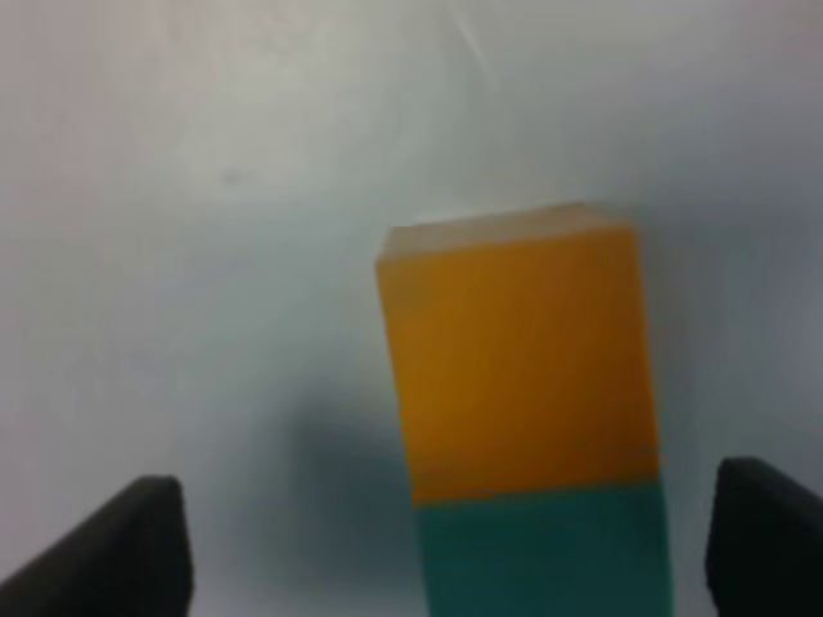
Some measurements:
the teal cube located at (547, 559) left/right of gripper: right
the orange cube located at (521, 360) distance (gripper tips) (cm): 2.8
